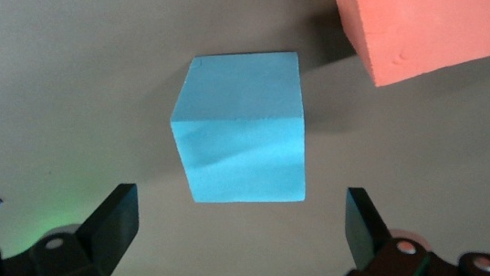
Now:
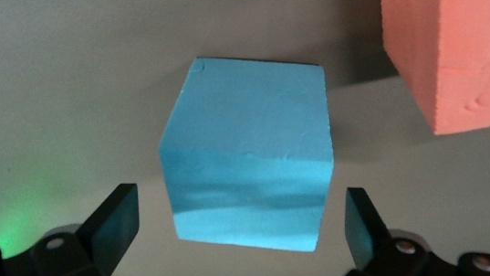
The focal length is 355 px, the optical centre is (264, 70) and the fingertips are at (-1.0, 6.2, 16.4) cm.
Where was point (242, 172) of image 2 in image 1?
[235, 133]
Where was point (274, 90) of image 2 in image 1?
[257, 73]
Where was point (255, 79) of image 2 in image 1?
[243, 67]
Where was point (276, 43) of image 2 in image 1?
[257, 38]
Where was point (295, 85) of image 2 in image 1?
[274, 68]
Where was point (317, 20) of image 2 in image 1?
[287, 15]
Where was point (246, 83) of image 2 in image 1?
[235, 71]
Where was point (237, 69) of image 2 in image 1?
[228, 61]
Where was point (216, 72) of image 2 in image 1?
[211, 65]
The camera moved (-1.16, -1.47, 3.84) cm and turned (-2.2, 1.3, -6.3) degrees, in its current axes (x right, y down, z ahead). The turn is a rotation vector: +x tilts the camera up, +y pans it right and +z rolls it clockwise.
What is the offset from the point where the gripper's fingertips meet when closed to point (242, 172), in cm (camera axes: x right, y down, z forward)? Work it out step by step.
Match in image 1: (235, 133)
Lens distortion: small
Without the rotation = (235, 133) rotated by (2.2, -1.3, 6.3) degrees = (221, 115)
Parallax in y = 115 − 172 = -57 px
Pixels from centre = 115 − 70 = 45 px
Depth = (focal length × move down − pixels from centre × move ahead) / parallax = (355 × (-1.47) − 45 × 3.84) / (-57) = (-521.85 − 172.8) / (-57) = -694.65 / (-57) = 12.2 cm
Right of the camera = (x − centre x) × depth / focal length = (242 − 264) × 12.2 / 355 = -0.8 cm
Down from the camera = (y − centre y) × depth / focal length = (172 − 70) × 12.2 / 355 = 3.5 cm
From the fingertips = (right, down, depth) − fingertips = (-0.8, 3.5, 12.2) − (-1.0, 6.2, 16.4) = (0.2, -2.7, -4.2) cm
Is that point where the fingertips would close? no
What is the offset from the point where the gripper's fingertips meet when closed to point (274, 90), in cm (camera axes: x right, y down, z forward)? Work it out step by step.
Match in image 1: (257, 73)
Lens distortion: small
Without the rotation = (257, 73) rotated by (2.2, -1.3, 6.3) degrees = (249, 58)
Parallax in y = 58 − 90 = -32 px
Pixels from centre = 58 − 70 = -12 px
Depth = (focal length × move down − pixels from centre × move ahead) / parallax = (355 × (-1.47) − (-12) × 3.84) / (-32) = (-521.85 − (-46.08)) / (-32) = -475.77 / (-32) = 14.9 cm
Right of the camera = (x − centre x) × depth / focal length = (274 − 264) × 14.9 / 355 = 0.4 cm
Down from the camera = (y − centre y) × depth / focal length = (90 − 70) × 14.9 / 355 = 0.8 cm
From the fingertips = (right, down, depth) − fingertips = (0.4, 0.8, 14.9) − (-1.0, 6.2, 16.4) = (1.4, -5.4, -1.5) cm
Is that point where the fingertips would close? no
